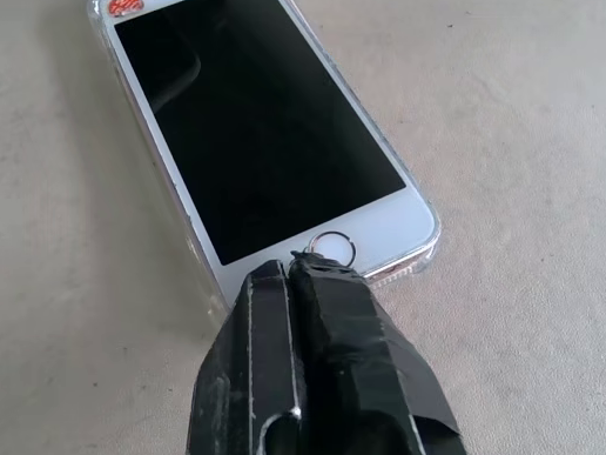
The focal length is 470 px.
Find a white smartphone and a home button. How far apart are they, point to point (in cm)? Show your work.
White smartphone: at (275, 159), depth: about 11.9 cm
Home button: at (332, 245), depth: about 10.8 cm
Gap in the image plane: about 2.5 cm
Depth gap = 11.9 - 10.8 = 1.1 cm
Total distance = sqrt(gap in the image plane^2 + depth gap^2) = sqrt(2.5^2 + 1.1^2) = 2.7 cm
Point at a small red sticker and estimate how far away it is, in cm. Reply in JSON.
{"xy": [126, 4], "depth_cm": 14.4}
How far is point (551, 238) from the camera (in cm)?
12.5
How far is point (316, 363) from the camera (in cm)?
6.4
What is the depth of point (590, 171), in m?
0.132
